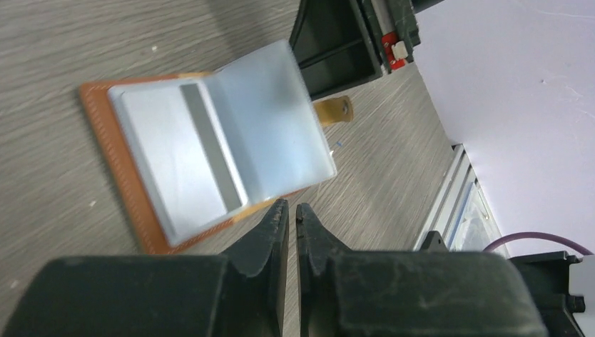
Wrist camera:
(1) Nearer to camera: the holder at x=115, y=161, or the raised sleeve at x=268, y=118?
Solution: The holder.
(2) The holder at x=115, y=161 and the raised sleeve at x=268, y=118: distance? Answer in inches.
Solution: ~4.0 in.
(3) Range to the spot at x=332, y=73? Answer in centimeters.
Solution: ~19.6 cm.
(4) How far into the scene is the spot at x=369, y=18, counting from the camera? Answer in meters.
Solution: ~0.169 m.
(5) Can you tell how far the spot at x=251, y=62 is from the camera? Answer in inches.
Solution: ~8.5 in.
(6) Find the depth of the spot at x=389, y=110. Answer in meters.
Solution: ~0.385 m.
